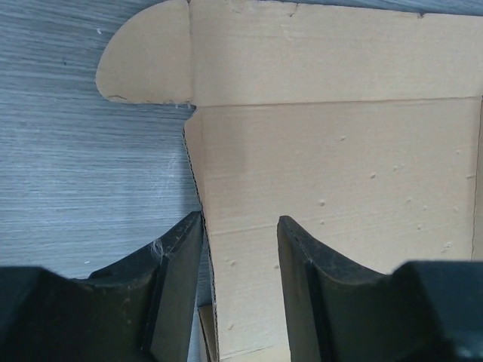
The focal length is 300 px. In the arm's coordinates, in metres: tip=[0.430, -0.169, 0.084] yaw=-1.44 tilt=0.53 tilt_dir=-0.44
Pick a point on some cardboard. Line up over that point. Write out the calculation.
Cardboard: at (336, 121)
Where the gripper would land: (214, 175)
Offset right in the picture ≈ 0.093 m
Offset up in the picture ≈ 0.029 m
Picture right, in the arm's axes = (cos(yaw), sin(yaw)) = (cos(-1.44), sin(-1.44)) = (0.130, -0.991)
Picture up, in the arm's axes = (-sin(yaw), cos(yaw)) = (0.991, 0.130)
Move = offset right · picture right + offset up · picture up = 0.093 · (0.130, -0.991) + 0.029 · (0.991, 0.130) = (0.041, -0.088) m
Target = tip + move = (0.430, -0.169) + (0.041, -0.088) = (0.471, -0.257) m
Length of the move = √(0.041² + (-0.088)²) = 0.097 m
Lined up before the move (within 0.02 m)? 0.097 ≥ 0.02, so no
